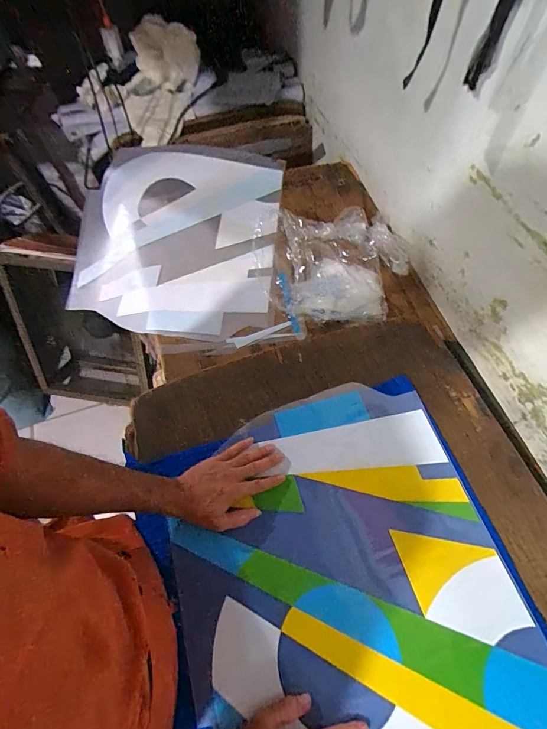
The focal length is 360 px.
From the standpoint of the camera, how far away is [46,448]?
41.3 cm

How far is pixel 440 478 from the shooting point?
587mm

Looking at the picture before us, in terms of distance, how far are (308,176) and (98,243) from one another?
0.57 meters

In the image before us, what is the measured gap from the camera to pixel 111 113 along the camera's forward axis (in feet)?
3.40

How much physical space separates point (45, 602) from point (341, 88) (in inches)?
49.63

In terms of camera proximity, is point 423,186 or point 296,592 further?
point 423,186

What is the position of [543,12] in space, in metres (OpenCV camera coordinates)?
(0.329, -0.428, 0.438)

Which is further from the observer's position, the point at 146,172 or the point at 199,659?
the point at 146,172

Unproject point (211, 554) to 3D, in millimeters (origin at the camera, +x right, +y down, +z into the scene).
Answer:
(-92, 283, 536)

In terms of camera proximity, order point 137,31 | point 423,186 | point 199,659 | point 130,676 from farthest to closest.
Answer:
point 137,31, point 423,186, point 199,659, point 130,676

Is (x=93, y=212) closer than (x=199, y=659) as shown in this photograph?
No

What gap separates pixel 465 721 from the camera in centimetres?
44.3

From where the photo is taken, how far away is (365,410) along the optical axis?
0.64m

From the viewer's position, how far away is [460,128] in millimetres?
612

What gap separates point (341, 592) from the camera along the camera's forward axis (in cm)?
51.4

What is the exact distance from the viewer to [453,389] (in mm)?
665

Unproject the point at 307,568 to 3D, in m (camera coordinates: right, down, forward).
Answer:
(0.050, 0.301, 0.532)

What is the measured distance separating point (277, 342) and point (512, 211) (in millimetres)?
448

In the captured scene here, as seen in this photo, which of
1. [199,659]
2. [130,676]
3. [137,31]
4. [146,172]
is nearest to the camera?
[130,676]

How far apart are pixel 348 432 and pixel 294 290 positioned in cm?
33.5

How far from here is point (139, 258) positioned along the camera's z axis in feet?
2.78

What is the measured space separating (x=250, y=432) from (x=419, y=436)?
29.2cm

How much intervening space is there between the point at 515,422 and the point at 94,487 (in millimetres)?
711
